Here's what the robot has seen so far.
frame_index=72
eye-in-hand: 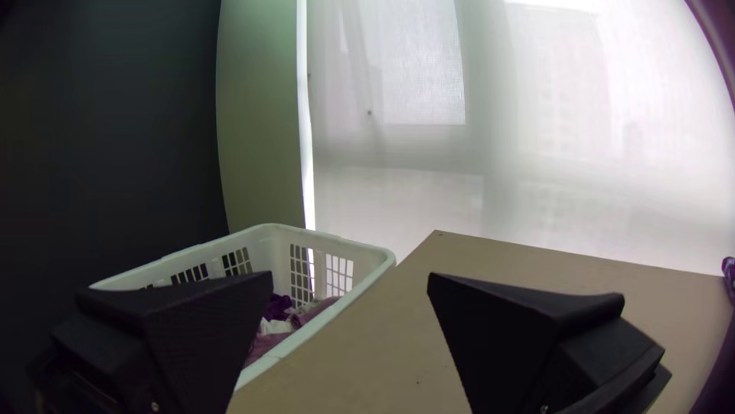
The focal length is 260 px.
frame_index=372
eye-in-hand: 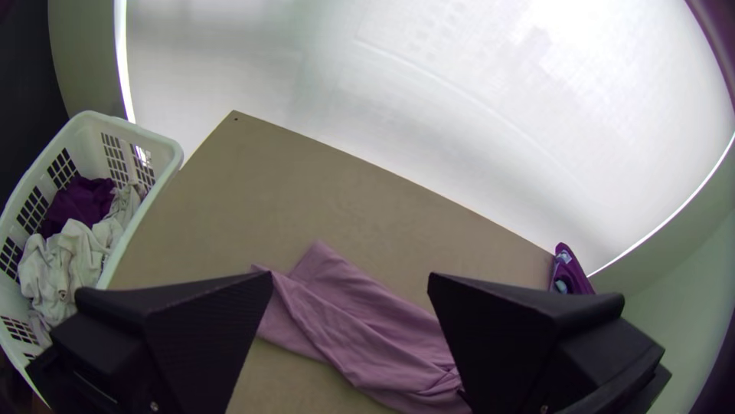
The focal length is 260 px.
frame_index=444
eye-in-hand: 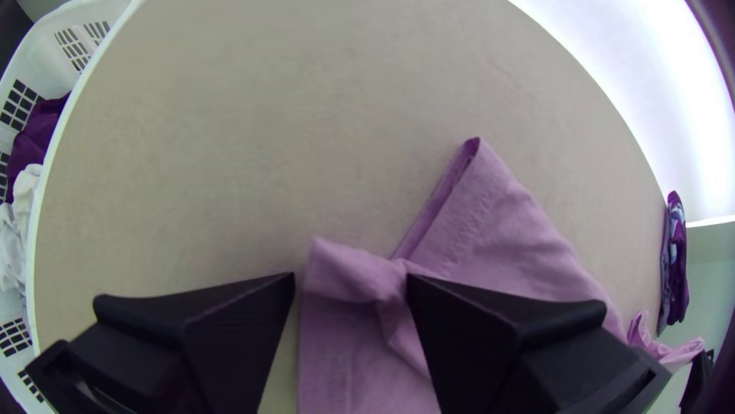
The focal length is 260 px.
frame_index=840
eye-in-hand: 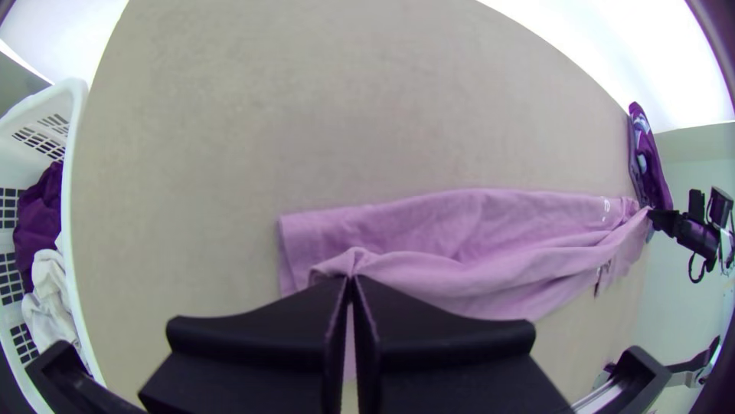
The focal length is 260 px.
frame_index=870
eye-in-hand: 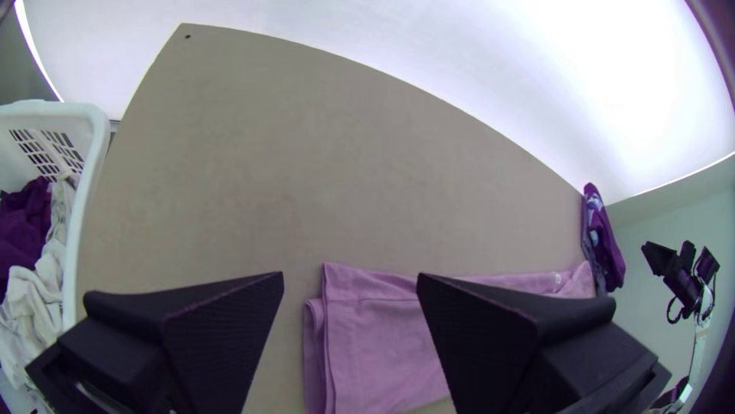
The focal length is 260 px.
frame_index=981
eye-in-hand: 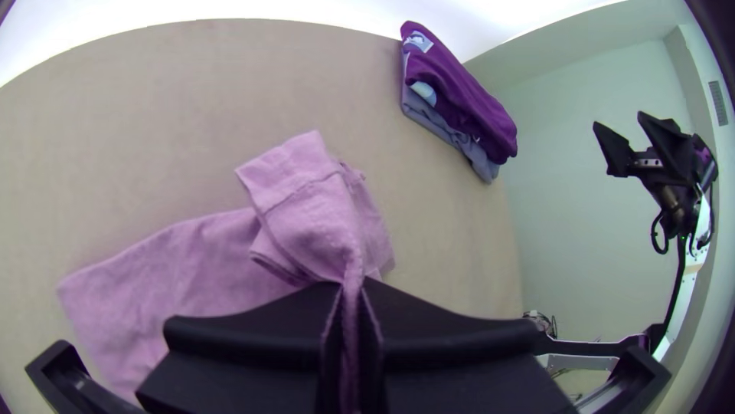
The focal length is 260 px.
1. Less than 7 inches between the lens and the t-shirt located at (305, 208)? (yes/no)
Yes
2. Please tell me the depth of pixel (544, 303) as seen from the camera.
55.2 inches
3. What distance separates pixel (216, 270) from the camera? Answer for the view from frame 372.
12.8 inches
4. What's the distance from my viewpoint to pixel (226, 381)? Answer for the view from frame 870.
2.5 inches
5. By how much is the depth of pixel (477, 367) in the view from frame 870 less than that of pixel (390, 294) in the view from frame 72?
11.4 inches
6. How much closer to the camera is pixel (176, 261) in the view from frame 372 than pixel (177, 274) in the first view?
7.0 inches
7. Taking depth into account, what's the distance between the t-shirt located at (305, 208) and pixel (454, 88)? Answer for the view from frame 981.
15.2 inches
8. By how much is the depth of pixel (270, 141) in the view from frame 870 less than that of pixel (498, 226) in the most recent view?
12.7 inches
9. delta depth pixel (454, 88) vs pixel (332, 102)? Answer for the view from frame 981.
2.5 inches
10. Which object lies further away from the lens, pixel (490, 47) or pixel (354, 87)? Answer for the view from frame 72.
Pixel (354, 87)
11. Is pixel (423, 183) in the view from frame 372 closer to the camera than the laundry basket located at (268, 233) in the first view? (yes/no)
Yes
